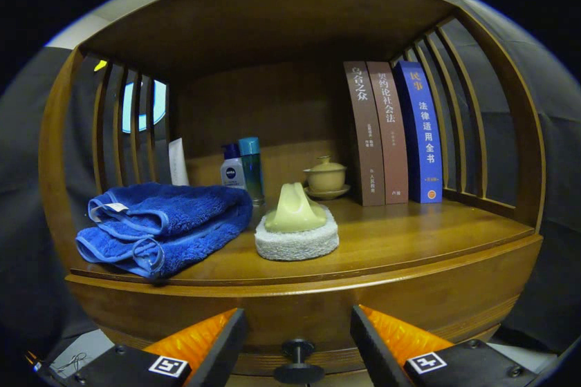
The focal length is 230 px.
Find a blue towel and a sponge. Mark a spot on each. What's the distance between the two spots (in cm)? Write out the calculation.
Blue towel: at (158, 233), depth ≈ 17.0 cm
Sponge: at (288, 247), depth ≈ 17.2 cm
Offset across the image ≈ 11.4 cm
Depth offset = 17.2 − 17.0 = 0.2 cm
Distance = √(offset across the image² + depth offset²) = √(11.4² + 0.2²) = 11.4 cm
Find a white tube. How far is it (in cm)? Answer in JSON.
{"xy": [177, 153], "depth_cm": 37.8}
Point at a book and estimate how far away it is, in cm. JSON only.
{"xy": [417, 105], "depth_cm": 26.1}
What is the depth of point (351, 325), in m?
0.131
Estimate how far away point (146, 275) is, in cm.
14.9
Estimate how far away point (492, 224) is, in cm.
18.4
